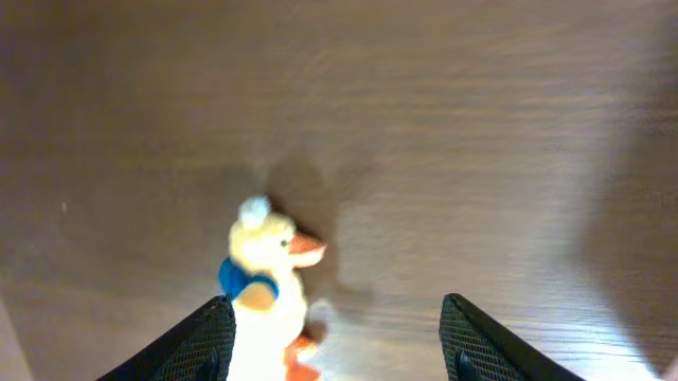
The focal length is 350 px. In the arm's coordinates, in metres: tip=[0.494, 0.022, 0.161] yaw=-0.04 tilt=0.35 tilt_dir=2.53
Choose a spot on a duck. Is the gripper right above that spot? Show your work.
Duck: at (271, 249)
Going straight down, the gripper lands at: (408, 180)
Error right in the picture ≈ -0.092 m
Error up in the picture ≈ -0.051 m
Picture right, in the arm's axes = (cos(yaw), sin(yaw)) = (cos(-0.04), sin(-0.04)) = (0.999, -0.040)
Picture up, in the arm's axes = (-sin(yaw), cos(yaw)) = (0.040, 0.999)
Move = error right · picture right + error up · picture up = -0.092 · (0.999, -0.040) + (-0.051) · (0.040, 0.999) = (-0.094, -0.047) m
Target = tip + move = (0.494, 0.022) + (-0.094, -0.047) = (0.400, -0.025) m
Length of the move = √((-0.094)² + (-0.047)²) = 0.105 m
Lined up (within 0.02 m)? 0.105 ≥ 0.02, so no
